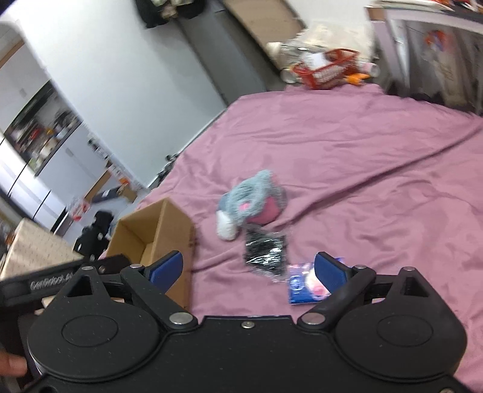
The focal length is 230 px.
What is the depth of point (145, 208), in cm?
40.4
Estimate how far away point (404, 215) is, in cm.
25.3
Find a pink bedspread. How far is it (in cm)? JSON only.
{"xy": [381, 176], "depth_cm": 30.8}
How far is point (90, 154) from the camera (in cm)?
201.9
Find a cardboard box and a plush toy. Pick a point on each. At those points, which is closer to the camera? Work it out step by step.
Cardboard box: pixel (175, 228), depth ≈ 36.8 cm
Plush toy: pixel (257, 201), depth ≈ 32.0 cm
Compare the depths: 32.0 < 36.8
Closer to the camera: plush toy
